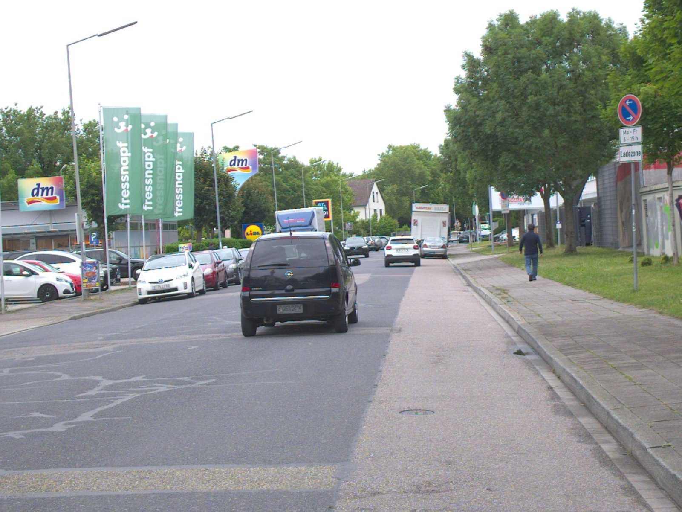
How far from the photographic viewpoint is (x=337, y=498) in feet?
27.7

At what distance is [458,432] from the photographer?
11324mm

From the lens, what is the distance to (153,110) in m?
54.5

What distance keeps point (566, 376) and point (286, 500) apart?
8.02 m

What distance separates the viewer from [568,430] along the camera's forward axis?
38.0 feet

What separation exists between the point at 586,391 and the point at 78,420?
4810mm

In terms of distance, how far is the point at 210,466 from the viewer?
9745 millimetres

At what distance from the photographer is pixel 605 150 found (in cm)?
6028

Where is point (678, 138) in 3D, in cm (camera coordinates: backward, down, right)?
(-3815, -306, 883)

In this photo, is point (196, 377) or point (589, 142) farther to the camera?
point (589, 142)

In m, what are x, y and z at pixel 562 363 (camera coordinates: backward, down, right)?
(-16.84, 1.23, 2.55)

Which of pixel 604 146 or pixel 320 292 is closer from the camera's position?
pixel 320 292

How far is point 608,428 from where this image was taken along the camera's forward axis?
1161 cm

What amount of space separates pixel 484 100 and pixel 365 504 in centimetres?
5315

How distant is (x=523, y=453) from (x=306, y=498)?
2.45m

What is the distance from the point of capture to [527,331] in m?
23.0

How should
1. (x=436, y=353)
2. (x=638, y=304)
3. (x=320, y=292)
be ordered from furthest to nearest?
1. (x=638, y=304)
2. (x=320, y=292)
3. (x=436, y=353)

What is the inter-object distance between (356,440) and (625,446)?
1.95 m

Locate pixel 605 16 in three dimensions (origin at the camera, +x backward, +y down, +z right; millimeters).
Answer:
(-60981, -9941, 11067)

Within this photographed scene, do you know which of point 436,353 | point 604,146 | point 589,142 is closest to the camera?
point 436,353

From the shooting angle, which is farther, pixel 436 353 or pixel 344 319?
pixel 344 319

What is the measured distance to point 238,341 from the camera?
22.0m

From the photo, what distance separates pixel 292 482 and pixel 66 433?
10.8 feet
